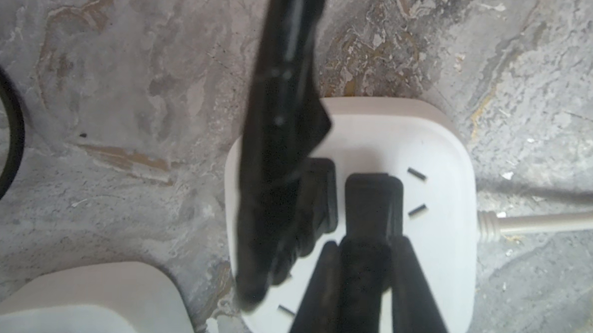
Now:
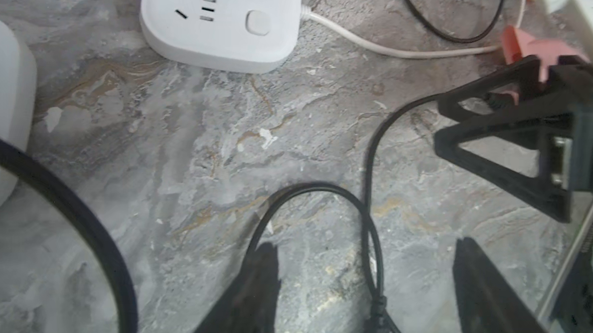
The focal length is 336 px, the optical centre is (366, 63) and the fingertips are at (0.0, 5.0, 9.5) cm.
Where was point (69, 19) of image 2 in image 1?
[182, 226]
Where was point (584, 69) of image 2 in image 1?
out of view
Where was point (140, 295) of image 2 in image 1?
out of view
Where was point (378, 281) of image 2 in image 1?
out of view
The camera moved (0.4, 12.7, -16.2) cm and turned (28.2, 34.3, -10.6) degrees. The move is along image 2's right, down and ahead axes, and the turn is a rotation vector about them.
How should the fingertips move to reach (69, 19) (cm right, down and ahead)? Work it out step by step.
Match in image 1: (182, 226)
Lens distortion: small
With the camera's turn undone = (182, 226) rotated by (-28.2, -34.3, 10.6) degrees = (-1338, 1118)
Parallax in x = -1338 − 69 = -1407 px
Pixels from centre = -1338 − 366 = -1704 px
Depth = (focal length × move right − pixels from centre × move ahead) ÷ parallax = (336 × 0.4 − (-1704) × (-16.2)) ÷ (-1407) = (134.4 − 27604.8) ÷ (-1407) = -27470.4 ÷ (-1407) = 19.5 cm
Right of the camera = (x − centre x) × depth ÷ focal length = (69 − 366) × 19.5 ÷ 336 = -17.2 cm
Down from the camera = (y − centre y) × depth ÷ focal length = (19 − 63) × 19.5 ÷ 336 = -2.6 cm
Offset = (right, down, depth) − fingertips = (-17.2, -2.6, 19.5) − (0.0, 5.0, 9.5) = (-17.2, -7.6, 10.0) cm
Would the fingertips close on that exact spot? no
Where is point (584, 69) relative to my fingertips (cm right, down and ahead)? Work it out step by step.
Match in image 1: out of view, so can't triangulate
Estimated depth ≈ 21.5 cm
Right of the camera = (x − centre x) × depth ÷ focal length = (584 − 366) × 21.5 ÷ 336 = 13.9 cm
Down from the camera = (y − centre y) × depth ÷ focal length = (69 − 63) × 21.5 ÷ 336 = 0.4 cm
Offset = (right, down, depth) − fingertips = (13.9, 0.4, 21.5) − (0.0, 5.0, 9.5) = (13.9, -4.6, 12.0) cm
Would the fingertips close on that exact spot? no
